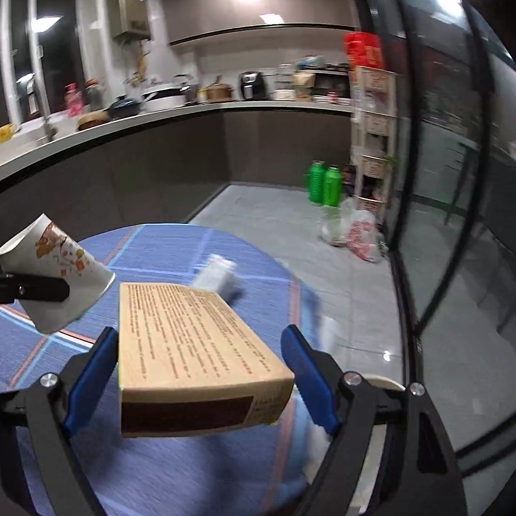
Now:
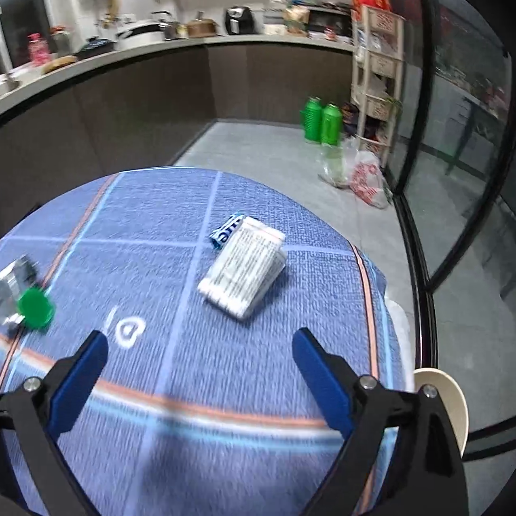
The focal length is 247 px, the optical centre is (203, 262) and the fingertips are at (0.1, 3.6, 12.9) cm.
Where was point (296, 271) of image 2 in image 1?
[246, 290]
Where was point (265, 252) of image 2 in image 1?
[222, 275]
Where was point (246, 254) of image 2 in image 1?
[210, 274]
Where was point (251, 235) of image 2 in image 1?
[214, 264]
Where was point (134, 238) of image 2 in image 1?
[146, 268]
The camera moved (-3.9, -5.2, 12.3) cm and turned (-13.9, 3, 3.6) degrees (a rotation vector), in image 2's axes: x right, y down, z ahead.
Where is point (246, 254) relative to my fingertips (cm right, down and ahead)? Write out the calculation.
Match in image 1: (210, 274)
Lens distortion: small
Without the rotation = (210, 274) rotated by (13.9, -3, -3.6) degrees = (196, 213)
Shift in x = 196 - 246 = -50 px
Pixels from centre = 196 - 203 = -7 px
Depth = (focal length * move right - pixels from centre * move ahead) / shift = (247 * (-3.9) - (-7) * 12.3) / (-50) = (-963.3 - (-86.1)) / (-50) = -877.2 / (-50) = 17.5 cm
Right of the camera = (x - centre x) * depth / focal length = (246 - 203) * 17.5 / 247 = 3.0 cm
Down from the camera = (y - centre y) * depth / focal length = (254 - 262) * 17.5 / 247 = -0.6 cm
From the fingertips = (right, down, depth) - fingertips = (3.0, -0.6, 17.5) - (0.1, 3.6, 12.9) = (2.9, -4.2, 4.6) cm
Between the fingers? no
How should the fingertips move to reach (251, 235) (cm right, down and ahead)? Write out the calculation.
Match in image 1: (214, 264)
Lens distortion: small
Without the rotation = (214, 264) rotated by (13.9, -3, -3.6) degrees = (199, 203)
Shift in x = 199 - 251 = -52 px
Pixels from centre = 199 - 203 = -4 px
Depth = (focal length * move right - pixels from centre * move ahead) / shift = (247 * (-3.9) - (-4) * 12.3) / (-52) = (-963.3 - (-49.2)) / (-52) = -914.1 / (-52) = 17.6 cm
Right of the camera = (x - centre x) * depth / focal length = (251 - 203) * 17.6 / 247 = 3.4 cm
Down from the camera = (y - centre y) * depth / focal length = (235 - 262) * 17.6 / 247 = -1.9 cm
From the fingertips = (right, down, depth) - fingertips = (3.4, -1.9, 17.6) - (0.1, 3.6, 12.9) = (3.3, -5.5, 4.7) cm
Between the fingers? no
